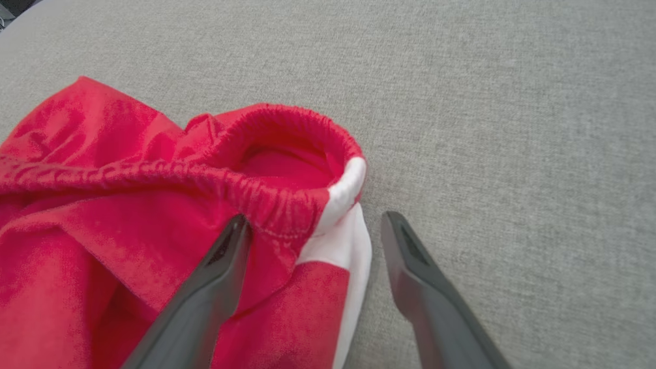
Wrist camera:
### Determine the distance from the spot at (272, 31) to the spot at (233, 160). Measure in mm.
139 mm

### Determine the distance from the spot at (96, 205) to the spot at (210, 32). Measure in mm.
190 mm

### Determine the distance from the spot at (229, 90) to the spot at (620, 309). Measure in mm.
215 mm

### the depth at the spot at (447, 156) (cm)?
15.1 cm

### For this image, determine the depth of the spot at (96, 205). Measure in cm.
10.2 cm

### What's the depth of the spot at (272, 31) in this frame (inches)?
9.0 in

